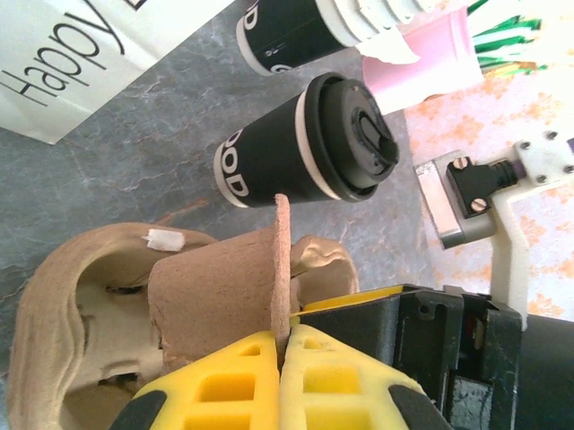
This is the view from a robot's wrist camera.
Prompt: What distance is the black lid at (348, 134) from the camera at?
Response: Approximately 20.8 centimetres.

Prompt: What's the depth of the carrier at (224, 296) in this frame?
Response: 12.3 centimetres, roughly.

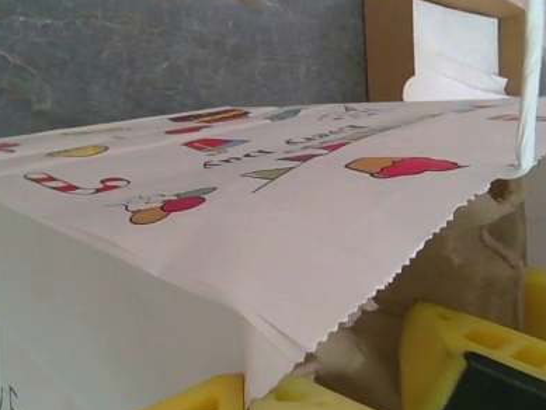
Prompt: What distance is pixel (226, 27) from the camera at?
Response: Approximately 42.0 centimetres.

Prompt: What's the depth of the white paper bag at (157, 275) in this frame?
Response: 10.3 centimetres, roughly.

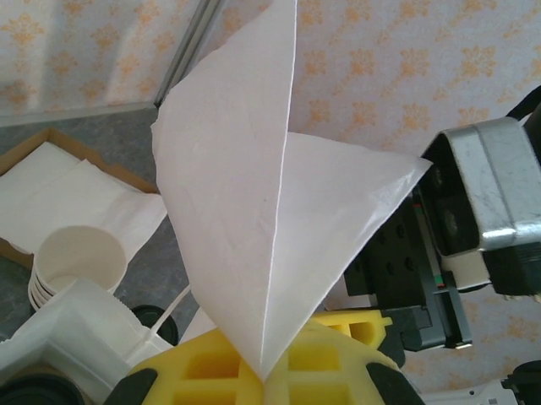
Prompt: What distance is pixel (336, 88) from the camera at?
Response: Approximately 66.1 centimetres.

Prompt: What's the depth of pixel (448, 94) in this frame?
Response: 56.7 centimetres, roughly.

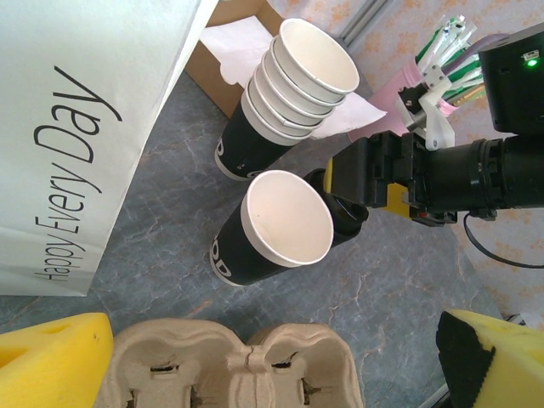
Prompt: What distance is the cardboard cup carrier at (230, 370) from the camera at?
Response: Approximately 24.5 centimetres.

Prompt: What's the depth of pixel (89, 396) in this frame?
Response: 8.6 centimetres, roughly.

